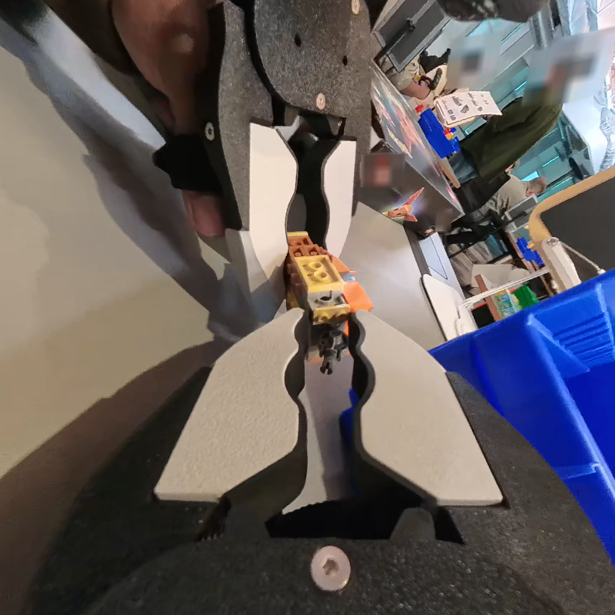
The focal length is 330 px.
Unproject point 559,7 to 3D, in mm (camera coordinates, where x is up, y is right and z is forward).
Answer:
(4145, 3543, 4807)

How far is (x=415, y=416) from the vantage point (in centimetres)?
7.7

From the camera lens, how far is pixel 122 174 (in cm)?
19.4

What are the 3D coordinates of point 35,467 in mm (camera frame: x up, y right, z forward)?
(-52, -86, 110)

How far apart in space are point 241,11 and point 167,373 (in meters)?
0.139

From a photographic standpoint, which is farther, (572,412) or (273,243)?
(273,243)

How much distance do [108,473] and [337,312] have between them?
9.5cm

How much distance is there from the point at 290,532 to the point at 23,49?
0.274m

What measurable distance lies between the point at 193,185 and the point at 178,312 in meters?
0.062

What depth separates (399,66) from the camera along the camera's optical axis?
5.898ft

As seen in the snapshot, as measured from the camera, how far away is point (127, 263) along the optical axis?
6.67 inches

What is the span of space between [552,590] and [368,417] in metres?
0.043

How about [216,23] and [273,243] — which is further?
[273,243]

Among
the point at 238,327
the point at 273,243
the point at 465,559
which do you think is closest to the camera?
the point at 465,559

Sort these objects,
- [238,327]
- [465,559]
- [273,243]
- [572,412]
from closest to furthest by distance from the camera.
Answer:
[465,559]
[572,412]
[273,243]
[238,327]

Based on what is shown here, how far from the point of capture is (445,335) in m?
0.440

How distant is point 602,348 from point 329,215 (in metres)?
0.231

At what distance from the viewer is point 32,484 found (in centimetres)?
10.7

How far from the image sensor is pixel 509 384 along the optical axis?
0.447 ft

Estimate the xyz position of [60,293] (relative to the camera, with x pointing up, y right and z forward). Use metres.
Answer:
(0.004, -0.098, 0.142)

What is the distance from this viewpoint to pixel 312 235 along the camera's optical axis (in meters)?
0.196

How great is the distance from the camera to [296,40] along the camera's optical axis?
0.453 feet
